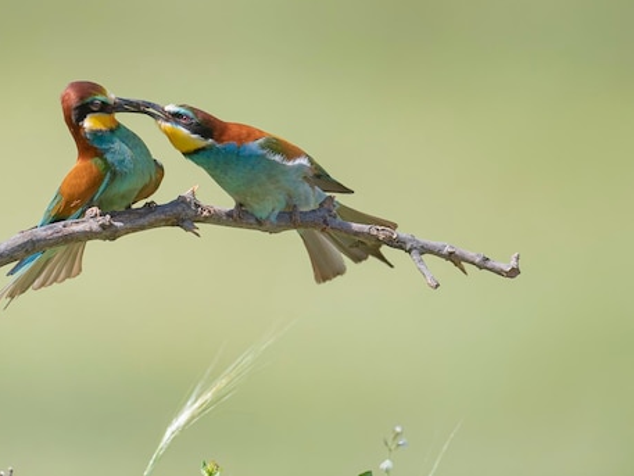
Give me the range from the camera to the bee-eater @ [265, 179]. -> 1.79 metres
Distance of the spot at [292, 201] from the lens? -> 1.80 metres
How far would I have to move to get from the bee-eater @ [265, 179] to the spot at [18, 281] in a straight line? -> 0.21 metres
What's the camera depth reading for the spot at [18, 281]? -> 1.79 metres
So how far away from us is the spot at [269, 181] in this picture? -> 1.79 metres
